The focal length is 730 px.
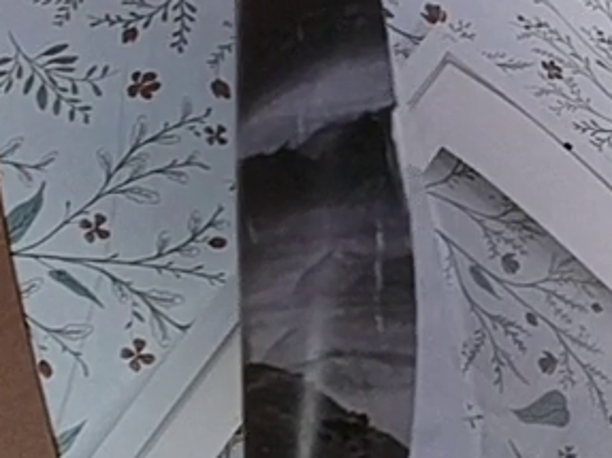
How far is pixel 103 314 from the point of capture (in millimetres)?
316

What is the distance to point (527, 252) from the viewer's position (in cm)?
37.7

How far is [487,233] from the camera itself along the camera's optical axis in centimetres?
37.5

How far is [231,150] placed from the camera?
357 mm

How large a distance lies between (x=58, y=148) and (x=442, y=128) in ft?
0.654

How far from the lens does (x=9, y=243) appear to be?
0.316 m

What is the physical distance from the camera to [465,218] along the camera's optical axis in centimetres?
37.4

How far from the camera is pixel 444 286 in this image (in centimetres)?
35.9

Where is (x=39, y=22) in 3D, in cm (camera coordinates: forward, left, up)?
(35.5, 13.8, 11.0)

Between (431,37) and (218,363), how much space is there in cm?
22.2

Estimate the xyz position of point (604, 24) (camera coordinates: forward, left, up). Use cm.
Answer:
(45.2, -20.0, 14.1)

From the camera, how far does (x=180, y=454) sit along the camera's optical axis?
30.2 centimetres

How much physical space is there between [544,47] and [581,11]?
0.170ft

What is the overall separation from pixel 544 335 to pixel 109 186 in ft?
0.762

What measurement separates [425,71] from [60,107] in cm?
19.6

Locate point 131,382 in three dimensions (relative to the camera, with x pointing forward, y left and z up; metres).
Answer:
(0.309, 0.077, -0.067)

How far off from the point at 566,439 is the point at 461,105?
0.189m

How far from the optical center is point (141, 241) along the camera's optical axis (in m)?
0.331
